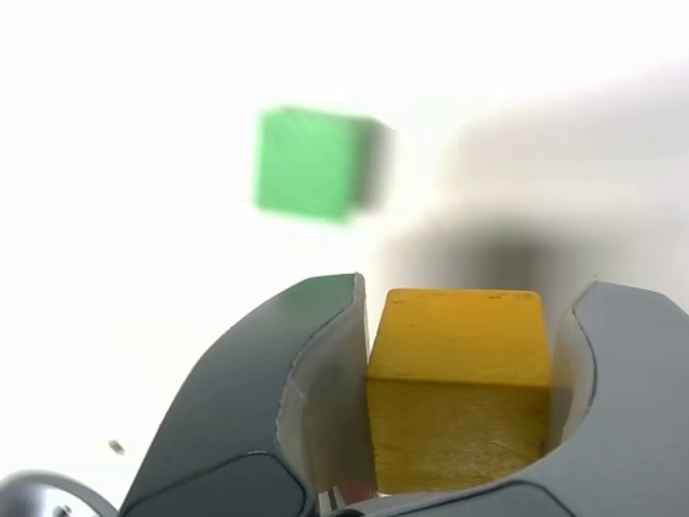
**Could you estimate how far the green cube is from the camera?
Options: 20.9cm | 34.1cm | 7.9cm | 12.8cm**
20.9cm

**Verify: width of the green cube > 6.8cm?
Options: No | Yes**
No

